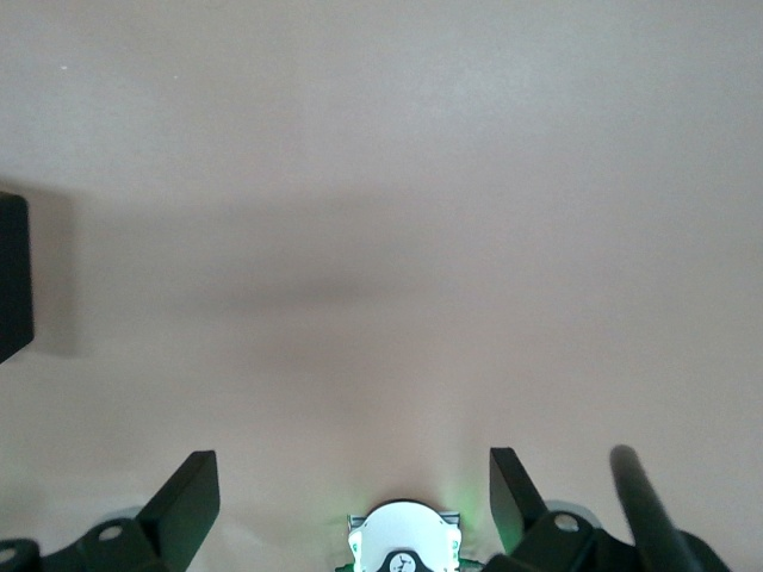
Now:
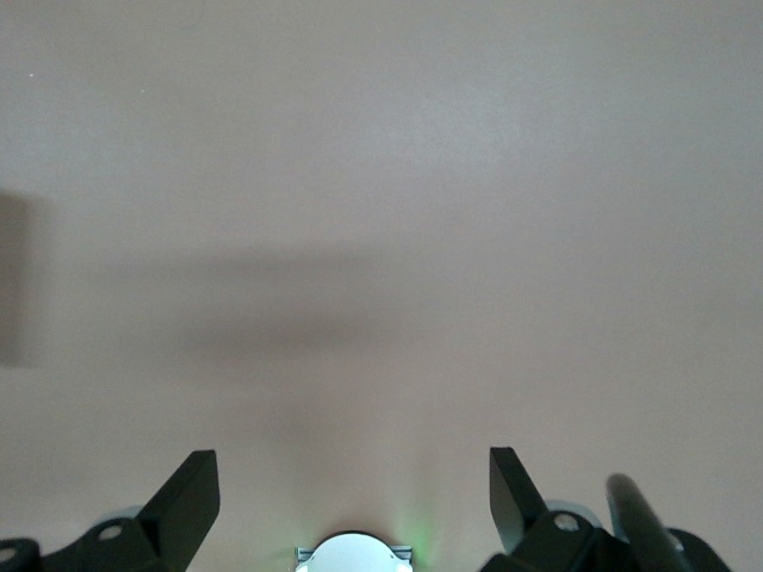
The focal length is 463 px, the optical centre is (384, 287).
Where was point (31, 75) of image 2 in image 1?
[64, 67]
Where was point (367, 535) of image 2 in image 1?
[416, 503]
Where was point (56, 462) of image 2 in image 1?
[120, 442]
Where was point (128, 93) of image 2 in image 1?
[161, 80]
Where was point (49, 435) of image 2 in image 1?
[111, 418]
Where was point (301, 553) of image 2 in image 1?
[353, 520]
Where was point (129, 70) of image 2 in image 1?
[160, 56]
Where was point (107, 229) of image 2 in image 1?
[150, 220]
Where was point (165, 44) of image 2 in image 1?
[195, 26]
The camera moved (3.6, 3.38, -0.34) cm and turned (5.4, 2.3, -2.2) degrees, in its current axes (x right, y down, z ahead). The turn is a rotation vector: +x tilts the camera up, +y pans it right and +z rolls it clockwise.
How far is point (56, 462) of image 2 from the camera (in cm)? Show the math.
In image 1: (120, 442)
Lens distortion: small
Without the rotation = (120, 442) rotated by (-5.4, -2.3, 2.2) degrees = (77, 485)
Parallax in y = 485 - 462 = 23 px
Pixels from centre = 485 - 287 = 198 px
Depth = (focal length * move down - pixels from centre * move ahead) / parallax = (463 * 3.38 - 198 * (-0.34)) / 23 = (1564.94 - (-67.32)) / 23 = 1632.26 / 23 = 71.0 cm
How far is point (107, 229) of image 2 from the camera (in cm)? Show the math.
In image 1: (150, 220)
Lens distortion: small
Without the rotation = (150, 220) rotated by (-5.4, -2.3, 2.2) degrees = (131, 254)
Parallax in y = 254 - 229 = 25 px
Pixels from centre = 254 - 287 = -33 px
Depth = (focal length * move down - pixels from centre * move ahead) / parallax = (463 * 3.38 - (-33) * (-0.34)) / 25 = (1564.94 - 11.22) / 25 = 1553.72 / 25 = 62.1 cm
